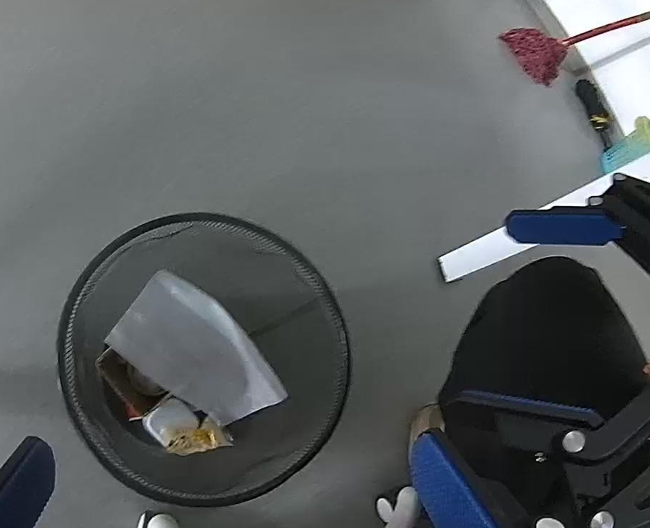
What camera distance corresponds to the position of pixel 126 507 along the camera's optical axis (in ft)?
1.599

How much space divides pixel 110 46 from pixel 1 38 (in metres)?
0.226

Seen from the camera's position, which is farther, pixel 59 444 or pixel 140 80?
pixel 140 80

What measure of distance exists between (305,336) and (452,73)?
84.6 cm

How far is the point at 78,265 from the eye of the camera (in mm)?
559

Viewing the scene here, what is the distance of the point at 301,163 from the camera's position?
0.785m

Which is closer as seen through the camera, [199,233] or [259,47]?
[199,233]

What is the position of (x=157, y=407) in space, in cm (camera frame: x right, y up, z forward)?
(-20.2, -17.6, 49.7)

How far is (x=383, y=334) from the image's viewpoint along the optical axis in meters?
0.748

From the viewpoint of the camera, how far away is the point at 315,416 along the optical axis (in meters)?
0.653

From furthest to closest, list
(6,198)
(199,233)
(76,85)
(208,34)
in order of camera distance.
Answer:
(208,34), (76,85), (6,198), (199,233)

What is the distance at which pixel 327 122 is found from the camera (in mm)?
843

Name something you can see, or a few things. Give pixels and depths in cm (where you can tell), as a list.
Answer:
- white plastic bag (193,347): 46.4 cm
- red mop (534,50): 130.3 cm
- small cardboard box (121,377): 48.5 cm
- black mesh wastebasket (204,220)
- yellow wrapper (193,439): 51.0 cm

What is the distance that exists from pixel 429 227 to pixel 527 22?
4.385 ft

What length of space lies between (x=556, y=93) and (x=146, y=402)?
162.8cm

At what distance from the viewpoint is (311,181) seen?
781 millimetres

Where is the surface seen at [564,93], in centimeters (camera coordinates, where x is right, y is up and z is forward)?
(94.3, 65.8, 143.9)

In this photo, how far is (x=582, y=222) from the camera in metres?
0.196
